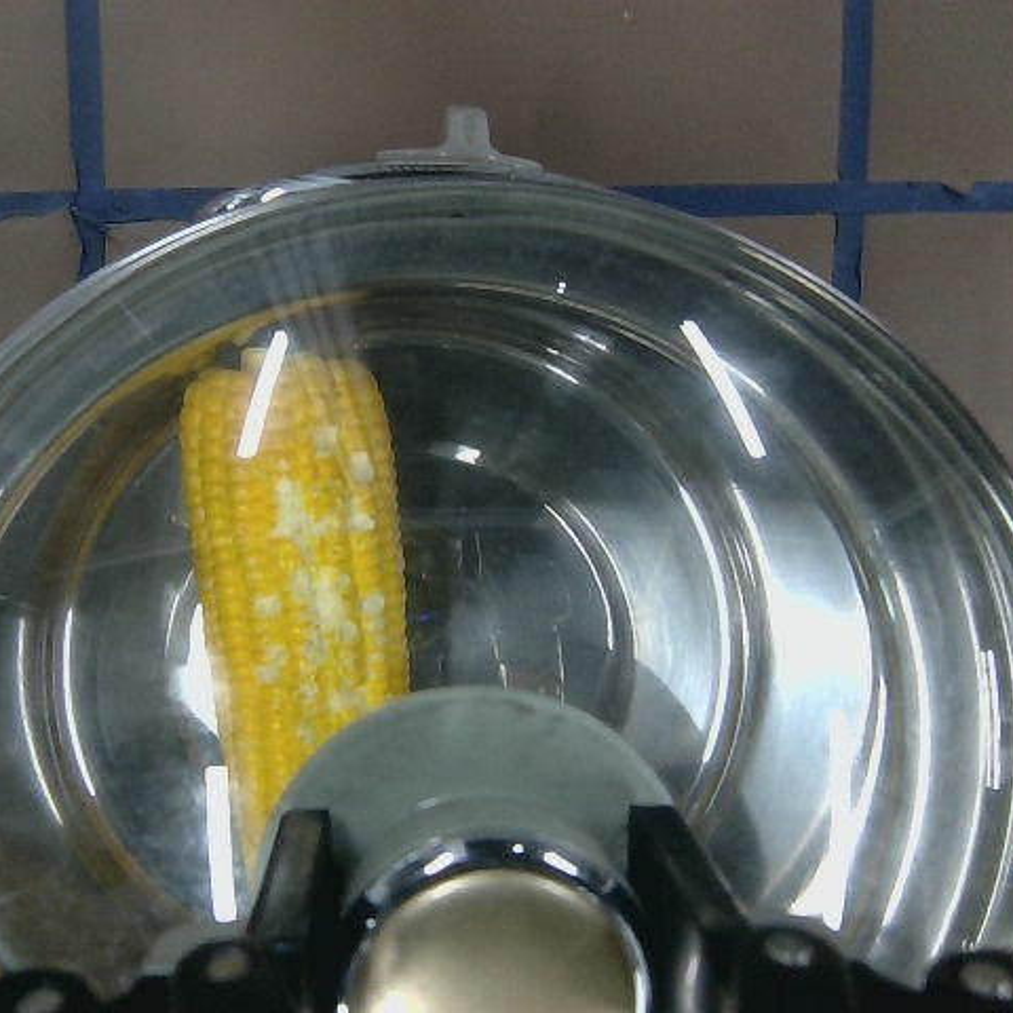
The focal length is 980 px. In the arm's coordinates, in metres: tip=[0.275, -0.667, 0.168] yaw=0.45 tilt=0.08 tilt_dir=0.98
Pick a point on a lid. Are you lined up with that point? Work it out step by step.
Lid: pixel (370, 442)
Spot straight below the gripper: (477, 859)
Error right in the picture ~ -0.014 m
Error up in the picture ~ 0.068 m
Picture right, in the arm's axes = (cos(yaw), sin(yaw)) = (cos(0.45), sin(0.45)) = (0.900, 0.435)
Picture up, in the arm's axes = (-sin(yaw), cos(yaw)) = (-0.435, 0.900)
Move = error right * picture right + error up * picture up = -0.014 * (0.900, 0.435) + 0.068 * (-0.435, 0.900) = (-0.042, 0.055) m
New position = tip + move = (0.275, -0.667) + (-0.042, 0.055) = (0.233, -0.612) m
Distance to move = sqrt((-0.042)**2 + 0.055**2) = 0.069 m
Lined up (within 0.02 m)? 0.069 >= 0.02, so no
